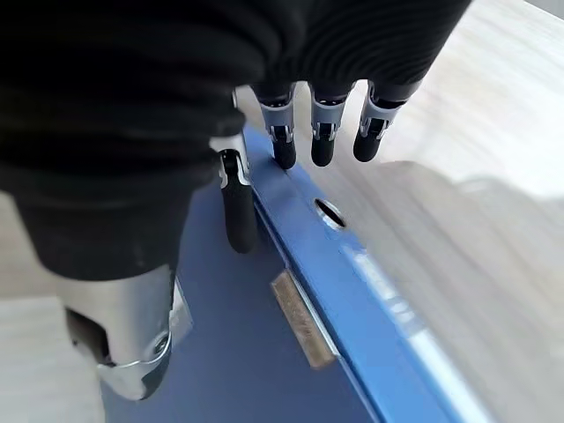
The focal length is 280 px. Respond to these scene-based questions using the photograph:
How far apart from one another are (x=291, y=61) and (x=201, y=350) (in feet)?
0.523

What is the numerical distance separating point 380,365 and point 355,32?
11.1 centimetres

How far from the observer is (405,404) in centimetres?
10.5

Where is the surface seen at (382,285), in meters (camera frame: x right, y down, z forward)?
(0.075, 0.040, 0.183)

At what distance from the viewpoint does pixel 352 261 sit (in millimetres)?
140

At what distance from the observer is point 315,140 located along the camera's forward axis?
0.511 feet

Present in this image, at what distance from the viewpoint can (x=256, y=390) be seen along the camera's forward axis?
146 mm

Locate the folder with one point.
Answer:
[300, 334]

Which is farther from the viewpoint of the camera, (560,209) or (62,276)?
(560,209)

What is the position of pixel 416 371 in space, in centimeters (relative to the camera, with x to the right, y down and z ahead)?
(6.0, 5.9, 11.2)

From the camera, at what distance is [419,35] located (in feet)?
0.212

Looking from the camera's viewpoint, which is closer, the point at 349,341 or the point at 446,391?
the point at 349,341

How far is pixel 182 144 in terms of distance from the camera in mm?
51

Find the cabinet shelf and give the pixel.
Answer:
[493,150]

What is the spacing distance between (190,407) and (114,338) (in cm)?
12.4

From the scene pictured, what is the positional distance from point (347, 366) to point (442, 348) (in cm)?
9.2

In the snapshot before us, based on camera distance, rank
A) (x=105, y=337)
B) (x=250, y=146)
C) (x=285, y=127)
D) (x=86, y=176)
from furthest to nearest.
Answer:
(x=250, y=146)
(x=285, y=127)
(x=105, y=337)
(x=86, y=176)

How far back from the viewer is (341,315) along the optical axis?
119 millimetres

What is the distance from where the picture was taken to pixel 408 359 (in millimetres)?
114
